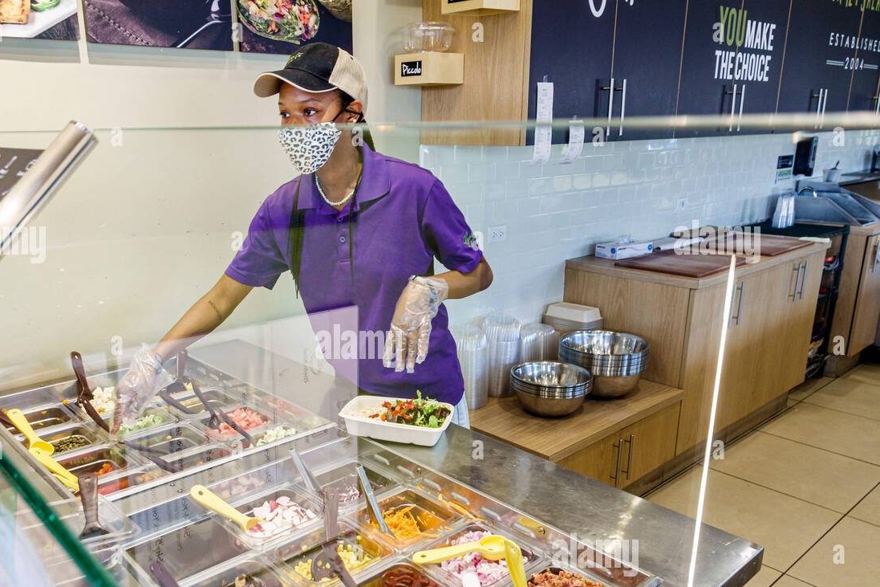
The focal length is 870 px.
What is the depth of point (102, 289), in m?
1.65
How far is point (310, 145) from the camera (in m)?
1.58
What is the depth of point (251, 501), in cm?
146.6
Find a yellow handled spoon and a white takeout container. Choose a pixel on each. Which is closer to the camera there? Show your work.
Yellow handled spoon: at (461, 549), depth ~ 129.3 cm
White takeout container: at (386, 427), depth ~ 167.1 cm
Depths: 129.3 < 167.1
Closer to the camera: yellow handled spoon
